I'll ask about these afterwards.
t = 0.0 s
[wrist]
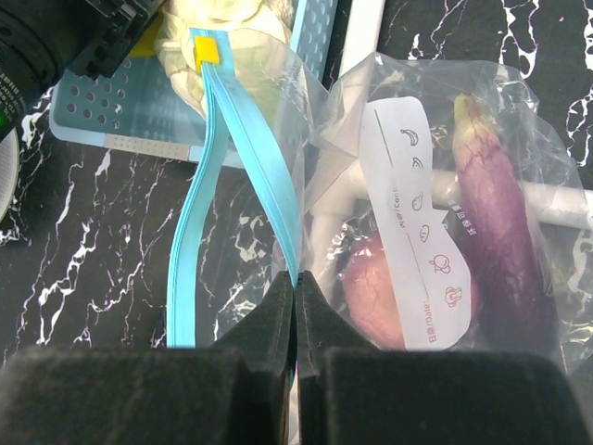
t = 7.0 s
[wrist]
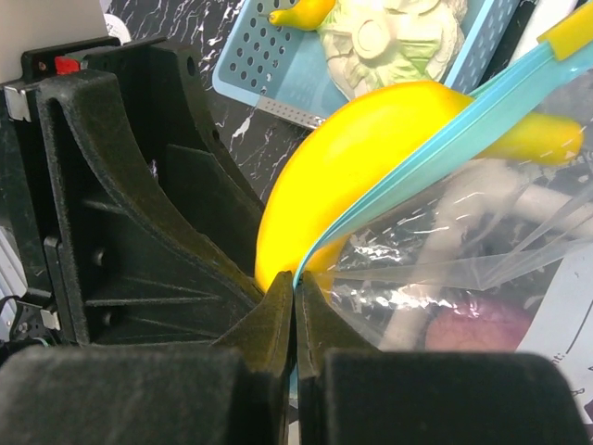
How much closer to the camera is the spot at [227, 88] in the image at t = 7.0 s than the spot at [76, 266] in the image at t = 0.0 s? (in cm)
7.2 centimeters
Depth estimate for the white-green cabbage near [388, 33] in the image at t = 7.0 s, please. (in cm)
28.3 centimeters
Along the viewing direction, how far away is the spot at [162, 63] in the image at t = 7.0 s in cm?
15.7 centimeters
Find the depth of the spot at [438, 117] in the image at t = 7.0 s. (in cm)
11.8 centimeters
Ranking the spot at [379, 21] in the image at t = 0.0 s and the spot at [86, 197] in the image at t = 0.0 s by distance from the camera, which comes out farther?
The spot at [86, 197] in the image at t = 0.0 s
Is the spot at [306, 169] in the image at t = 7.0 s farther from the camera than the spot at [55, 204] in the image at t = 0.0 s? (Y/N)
N
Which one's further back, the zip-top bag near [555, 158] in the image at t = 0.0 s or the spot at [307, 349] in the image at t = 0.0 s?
The zip-top bag near [555, 158] in the image at t = 0.0 s
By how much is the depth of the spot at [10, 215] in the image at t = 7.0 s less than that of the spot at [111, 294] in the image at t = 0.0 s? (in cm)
27.2 centimeters
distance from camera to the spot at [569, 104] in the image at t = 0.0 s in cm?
27.5 centimeters
